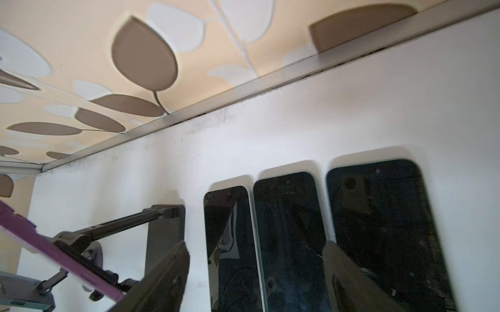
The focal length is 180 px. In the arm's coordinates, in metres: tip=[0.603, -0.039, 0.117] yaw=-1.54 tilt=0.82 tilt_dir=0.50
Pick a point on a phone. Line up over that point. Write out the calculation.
Phone: pixel (54, 253)
Spot straight below the gripper: (294, 226)
Offset right in the image ~ -0.168 m
Offset up in the image ~ -0.014 m
Image right, in the arm's axes = (cos(yaw), sin(yaw)) = (cos(-1.54), sin(-1.54)) = (0.031, -1.000)
Image up, in the arm's axes = (-sin(yaw), cos(yaw)) = (1.000, 0.031)
Move = offset right * image right + offset up * image up = -0.168 * (0.031, -1.000) + (-0.014) * (1.000, 0.031) = (-0.019, 0.168) m
New position = tip + move = (0.603, -0.039) + (-0.019, 0.168) = (0.584, 0.129) m
Distance to move = sqrt((-0.019)**2 + 0.168**2) = 0.169 m
Already lined up (within 0.02 m)? 0.169 >= 0.02, so no
